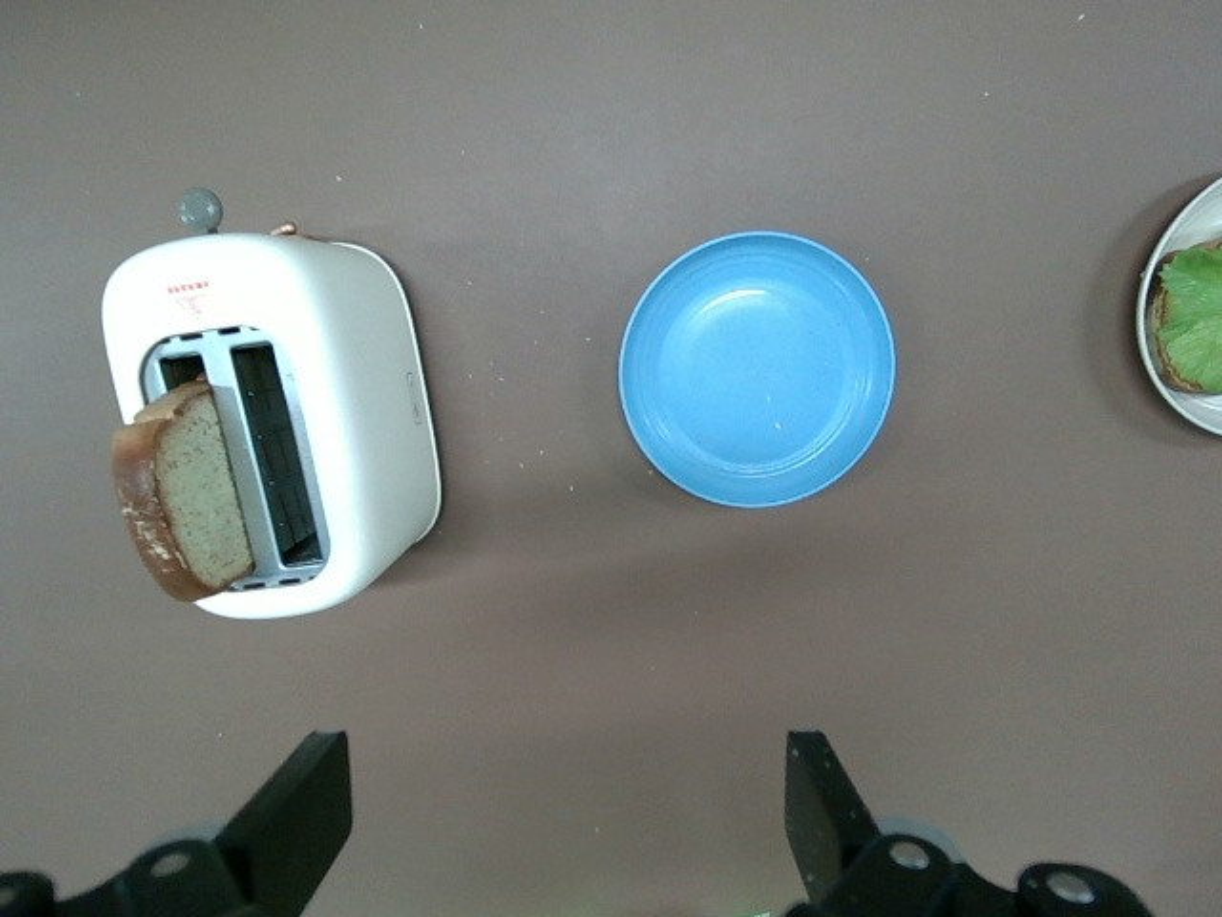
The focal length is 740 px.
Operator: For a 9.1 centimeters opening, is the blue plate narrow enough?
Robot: No.
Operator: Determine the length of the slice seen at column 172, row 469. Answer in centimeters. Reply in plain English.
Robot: From one end to the other, the slice seen at column 172, row 469 is roughly 10.3 centimeters.
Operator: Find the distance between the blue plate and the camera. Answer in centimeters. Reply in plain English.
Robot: The photo places the blue plate at a depth of 54.9 centimeters.
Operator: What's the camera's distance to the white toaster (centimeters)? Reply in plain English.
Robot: Measured from the camera, the white toaster is 40.3 centimeters away.
